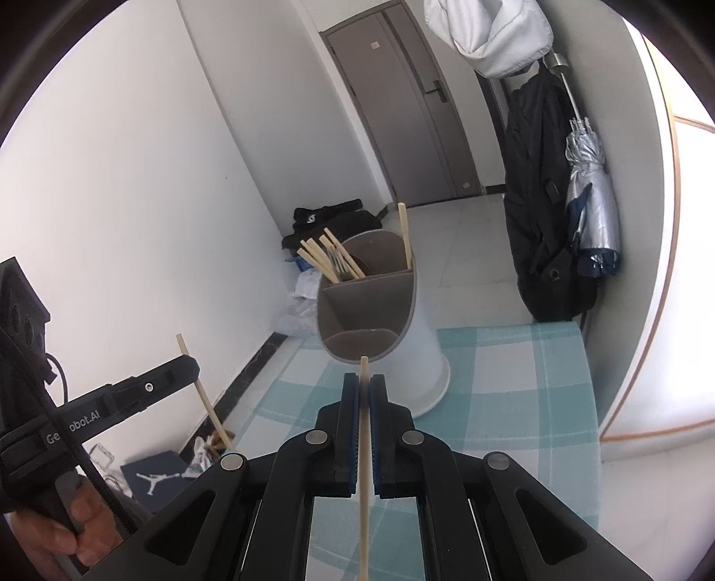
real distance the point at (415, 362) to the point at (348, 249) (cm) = 13.7
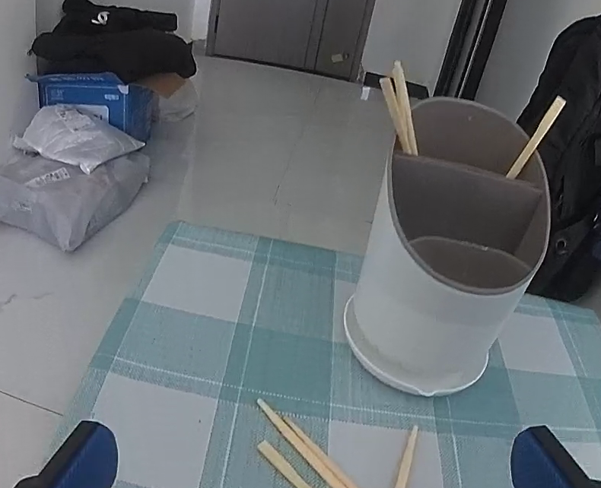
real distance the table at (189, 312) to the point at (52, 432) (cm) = 50.1
